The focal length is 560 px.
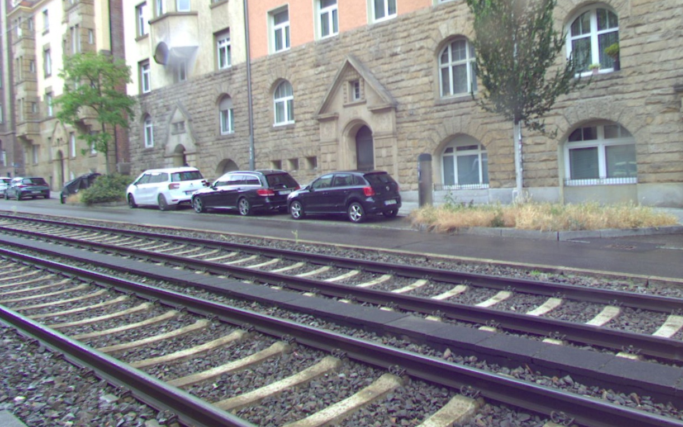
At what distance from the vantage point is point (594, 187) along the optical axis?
15342mm

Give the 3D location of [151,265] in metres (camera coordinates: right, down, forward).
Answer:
(-3.16, 0.83, 9.77)

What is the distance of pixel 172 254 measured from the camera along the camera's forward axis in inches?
467

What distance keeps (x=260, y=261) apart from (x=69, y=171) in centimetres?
3787

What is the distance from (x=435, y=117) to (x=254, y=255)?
10.3m

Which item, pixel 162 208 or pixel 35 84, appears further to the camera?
pixel 35 84

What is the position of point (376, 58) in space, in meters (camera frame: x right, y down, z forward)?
(1.31, -5.65, 20.55)

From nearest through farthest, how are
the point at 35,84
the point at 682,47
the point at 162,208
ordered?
1. the point at 682,47
2. the point at 162,208
3. the point at 35,84

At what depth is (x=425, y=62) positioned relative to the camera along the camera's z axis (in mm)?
18960

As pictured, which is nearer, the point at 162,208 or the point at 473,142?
the point at 473,142

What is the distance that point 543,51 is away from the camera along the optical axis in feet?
38.7

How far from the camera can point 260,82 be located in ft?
84.7

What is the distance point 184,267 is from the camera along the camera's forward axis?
376 inches

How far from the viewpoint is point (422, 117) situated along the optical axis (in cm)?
1921

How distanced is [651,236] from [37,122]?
48193mm

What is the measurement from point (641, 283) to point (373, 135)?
10333 millimetres

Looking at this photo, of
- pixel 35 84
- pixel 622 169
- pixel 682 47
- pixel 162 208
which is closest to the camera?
pixel 682 47

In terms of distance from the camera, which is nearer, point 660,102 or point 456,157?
point 660,102

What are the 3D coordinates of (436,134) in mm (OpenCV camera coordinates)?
(3266, -2632, 18853)

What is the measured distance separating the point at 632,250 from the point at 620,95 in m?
6.62

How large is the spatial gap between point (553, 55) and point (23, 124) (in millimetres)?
46356

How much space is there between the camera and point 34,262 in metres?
10.4

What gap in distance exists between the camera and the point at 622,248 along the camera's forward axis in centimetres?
982
